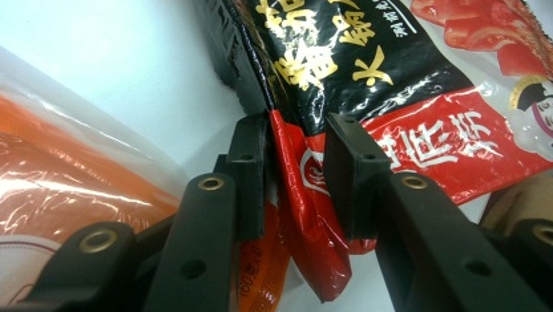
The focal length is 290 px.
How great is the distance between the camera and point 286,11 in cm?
10.9

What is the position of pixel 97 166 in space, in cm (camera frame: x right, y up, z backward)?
(-5.3, -0.3, -8.5)

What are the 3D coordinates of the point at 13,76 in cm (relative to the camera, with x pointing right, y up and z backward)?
(-8.3, 2.5, -9.1)

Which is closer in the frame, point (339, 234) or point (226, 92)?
point (339, 234)

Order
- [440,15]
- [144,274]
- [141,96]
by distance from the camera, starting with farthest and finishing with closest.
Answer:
[440,15] > [141,96] > [144,274]

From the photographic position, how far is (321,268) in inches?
3.09

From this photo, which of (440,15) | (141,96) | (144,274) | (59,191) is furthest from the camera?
(440,15)

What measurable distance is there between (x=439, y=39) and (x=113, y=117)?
0.435ft

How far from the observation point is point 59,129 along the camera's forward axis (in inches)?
3.45

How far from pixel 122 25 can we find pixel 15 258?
86 millimetres

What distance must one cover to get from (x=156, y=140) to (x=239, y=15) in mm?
50

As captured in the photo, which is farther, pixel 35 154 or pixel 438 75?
pixel 438 75

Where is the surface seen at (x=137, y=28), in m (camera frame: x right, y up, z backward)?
(-0.055, 0.050, -0.113)

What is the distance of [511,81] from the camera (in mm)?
121

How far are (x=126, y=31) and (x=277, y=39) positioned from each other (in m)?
0.059

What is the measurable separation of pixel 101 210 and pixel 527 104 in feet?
0.529

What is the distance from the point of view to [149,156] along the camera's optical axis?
0.095 m

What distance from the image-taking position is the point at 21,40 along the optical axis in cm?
9.6

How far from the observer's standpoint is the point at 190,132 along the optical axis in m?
0.103

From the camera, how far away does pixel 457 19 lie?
130mm

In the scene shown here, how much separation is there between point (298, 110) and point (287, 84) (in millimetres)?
11

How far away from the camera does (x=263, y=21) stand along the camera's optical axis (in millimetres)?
107

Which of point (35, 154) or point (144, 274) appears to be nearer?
point (144, 274)
